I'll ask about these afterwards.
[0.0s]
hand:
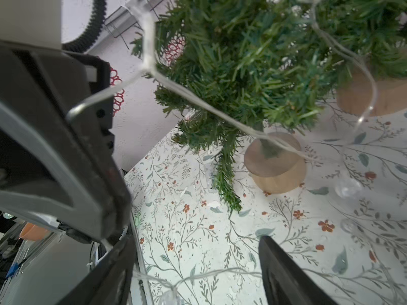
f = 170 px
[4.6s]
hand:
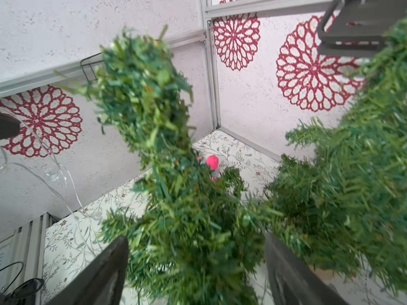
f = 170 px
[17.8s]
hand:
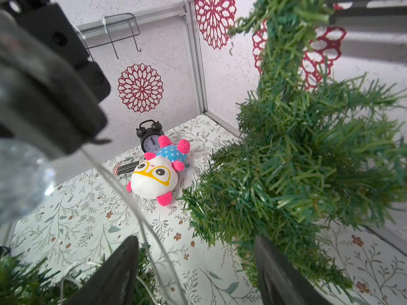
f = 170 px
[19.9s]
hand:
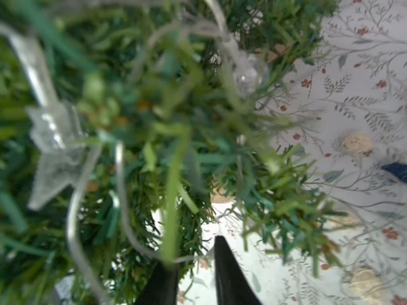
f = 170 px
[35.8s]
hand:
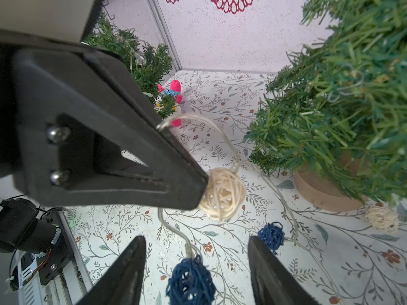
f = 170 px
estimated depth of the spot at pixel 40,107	6 cm
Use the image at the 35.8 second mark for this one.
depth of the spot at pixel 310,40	50 cm
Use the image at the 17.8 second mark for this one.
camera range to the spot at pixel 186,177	51 cm
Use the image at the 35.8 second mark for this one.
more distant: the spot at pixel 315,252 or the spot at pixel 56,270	The spot at pixel 56,270
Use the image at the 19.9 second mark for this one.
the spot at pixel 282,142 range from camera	31 cm
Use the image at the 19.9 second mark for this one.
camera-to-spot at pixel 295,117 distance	32 cm
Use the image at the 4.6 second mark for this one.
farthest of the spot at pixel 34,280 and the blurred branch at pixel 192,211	The spot at pixel 34,280
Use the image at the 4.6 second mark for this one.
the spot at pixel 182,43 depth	58 cm
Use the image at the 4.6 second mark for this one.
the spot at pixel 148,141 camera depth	9 cm
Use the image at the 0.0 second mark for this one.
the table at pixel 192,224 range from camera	36 cm
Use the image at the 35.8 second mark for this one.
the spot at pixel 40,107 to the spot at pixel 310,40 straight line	64 cm
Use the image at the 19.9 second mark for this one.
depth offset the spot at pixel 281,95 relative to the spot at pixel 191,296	5 cm
